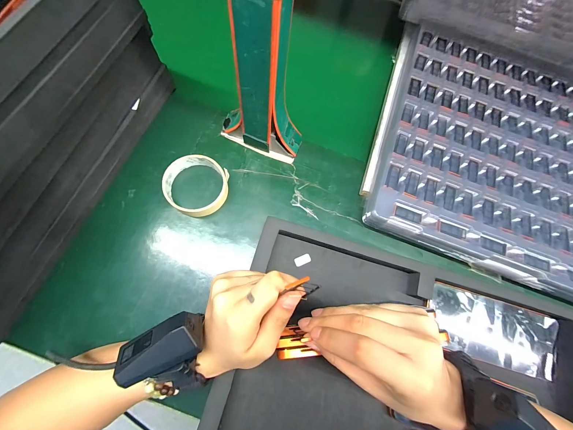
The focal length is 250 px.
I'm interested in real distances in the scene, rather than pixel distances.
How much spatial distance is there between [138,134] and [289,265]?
0.941 ft

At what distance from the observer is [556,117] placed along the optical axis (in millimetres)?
406

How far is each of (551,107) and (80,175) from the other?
71.3cm

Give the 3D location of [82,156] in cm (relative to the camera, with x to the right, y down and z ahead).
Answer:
(-24.0, -6.8, 28.9)

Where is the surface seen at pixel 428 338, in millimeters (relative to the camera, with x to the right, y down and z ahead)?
(100, 87, 174)

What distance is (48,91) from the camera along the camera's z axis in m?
0.219

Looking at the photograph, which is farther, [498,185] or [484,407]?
[498,185]

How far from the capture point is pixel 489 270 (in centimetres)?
33.4

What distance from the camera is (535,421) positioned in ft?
0.534

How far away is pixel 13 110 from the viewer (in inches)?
7.92

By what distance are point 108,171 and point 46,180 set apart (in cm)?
8.4

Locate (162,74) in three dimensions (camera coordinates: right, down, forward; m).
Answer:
(-0.181, -0.206, 0.361)

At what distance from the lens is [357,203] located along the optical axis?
36.6 cm

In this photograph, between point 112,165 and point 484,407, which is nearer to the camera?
point 484,407

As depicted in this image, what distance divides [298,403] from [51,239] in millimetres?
346

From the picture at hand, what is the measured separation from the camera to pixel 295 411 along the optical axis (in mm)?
276

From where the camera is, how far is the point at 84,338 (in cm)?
29.1

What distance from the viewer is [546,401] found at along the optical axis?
0.307 meters

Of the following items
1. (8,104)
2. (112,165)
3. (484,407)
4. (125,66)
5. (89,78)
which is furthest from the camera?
(112,165)

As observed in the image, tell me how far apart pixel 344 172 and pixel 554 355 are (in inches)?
13.86

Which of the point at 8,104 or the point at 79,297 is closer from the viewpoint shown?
the point at 8,104

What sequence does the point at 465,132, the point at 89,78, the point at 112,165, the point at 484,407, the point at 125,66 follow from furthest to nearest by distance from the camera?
1. the point at 465,132
2. the point at 112,165
3. the point at 125,66
4. the point at 89,78
5. the point at 484,407

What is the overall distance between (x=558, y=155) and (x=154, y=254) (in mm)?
617
